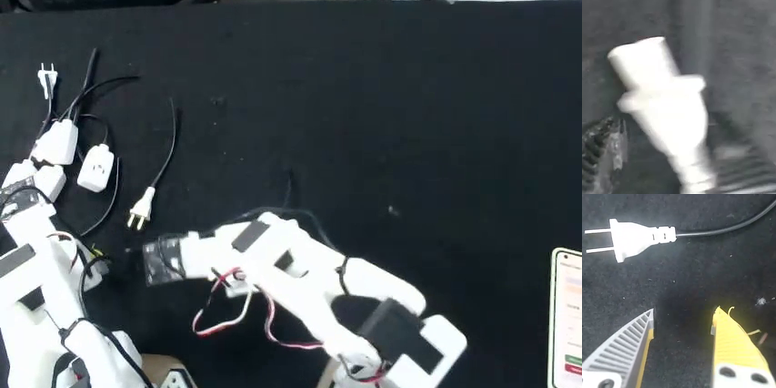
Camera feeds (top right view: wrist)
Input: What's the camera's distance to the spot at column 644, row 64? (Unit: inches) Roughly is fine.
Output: 4 in.
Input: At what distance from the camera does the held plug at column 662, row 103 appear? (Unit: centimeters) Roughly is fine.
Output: 11 cm.
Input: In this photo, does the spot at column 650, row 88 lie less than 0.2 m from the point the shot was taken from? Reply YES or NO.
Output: YES.
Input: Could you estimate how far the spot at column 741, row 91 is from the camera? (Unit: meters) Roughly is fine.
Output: 0.12 m.
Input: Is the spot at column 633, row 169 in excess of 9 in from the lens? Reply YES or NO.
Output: NO.
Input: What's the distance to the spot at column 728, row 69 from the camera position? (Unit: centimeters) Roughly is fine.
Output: 12 cm.
